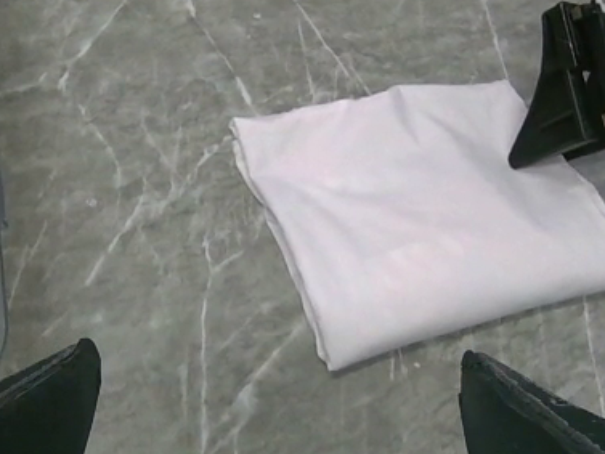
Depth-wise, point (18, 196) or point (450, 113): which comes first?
point (18, 196)
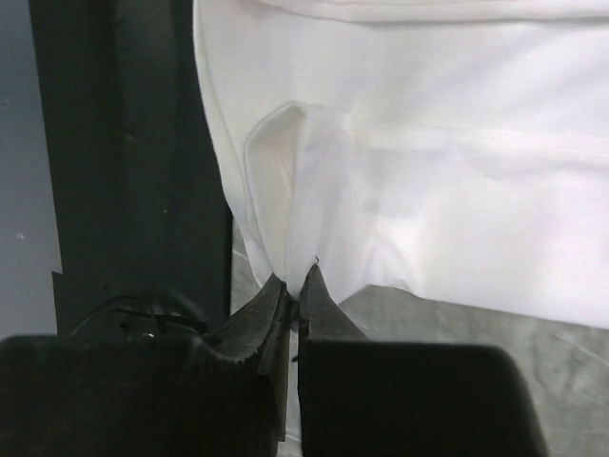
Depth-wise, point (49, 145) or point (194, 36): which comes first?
point (194, 36)
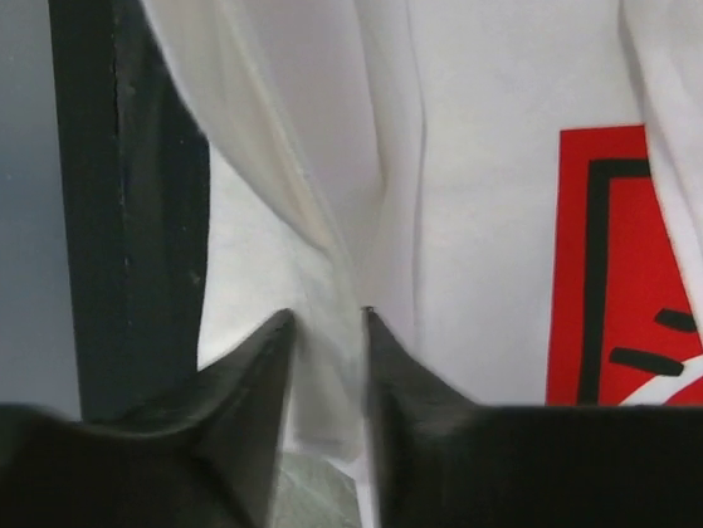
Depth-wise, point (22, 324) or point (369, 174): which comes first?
point (369, 174)
